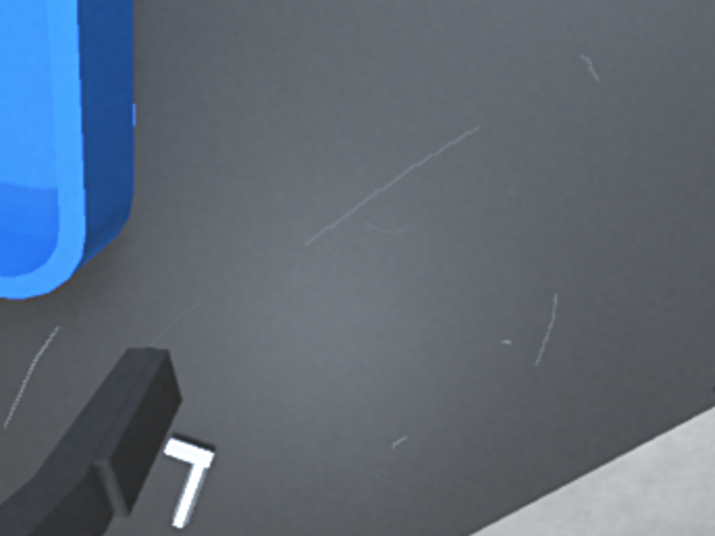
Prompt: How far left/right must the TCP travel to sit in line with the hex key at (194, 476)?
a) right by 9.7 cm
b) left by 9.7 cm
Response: b

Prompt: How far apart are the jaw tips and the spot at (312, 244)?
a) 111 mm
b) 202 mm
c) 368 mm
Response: a

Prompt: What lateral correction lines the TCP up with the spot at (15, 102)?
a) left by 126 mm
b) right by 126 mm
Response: a

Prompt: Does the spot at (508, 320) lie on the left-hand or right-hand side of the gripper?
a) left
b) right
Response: b

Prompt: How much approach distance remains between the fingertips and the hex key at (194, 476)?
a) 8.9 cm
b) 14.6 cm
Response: a

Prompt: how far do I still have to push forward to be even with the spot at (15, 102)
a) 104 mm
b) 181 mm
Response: a

